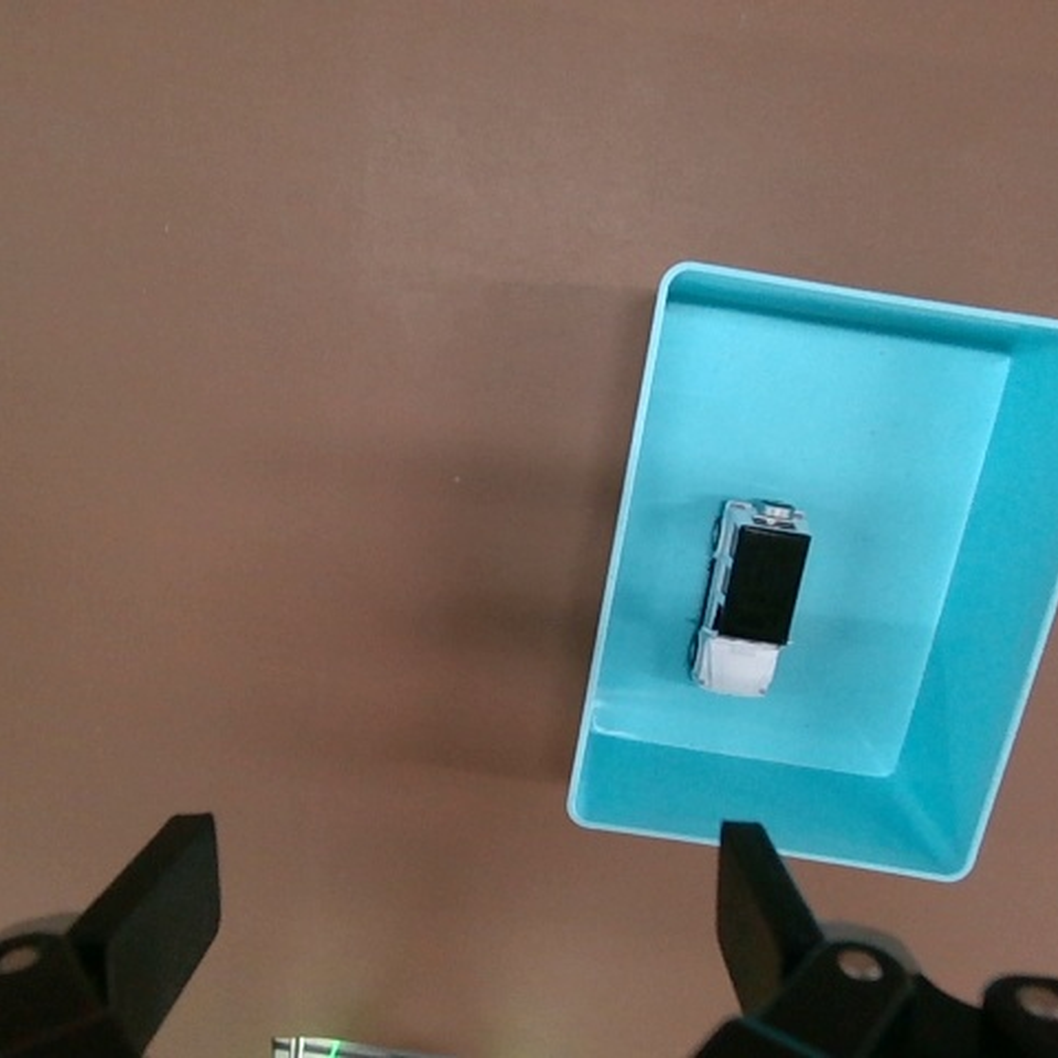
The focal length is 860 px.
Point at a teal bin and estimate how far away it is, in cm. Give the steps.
Pixel: (935, 435)
Edges: (616, 536), (1053, 613)
Apparent span = √((1053 - 616)² + (613 - 536)²) = 444 px
True span ≈ 25.0 cm
Distance from the camera = focal length · true span / apparent span = 860 · 25.0 / 444 = 48.4 cm
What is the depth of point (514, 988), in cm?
64.2
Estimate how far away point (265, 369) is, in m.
0.541
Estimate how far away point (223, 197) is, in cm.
51.7
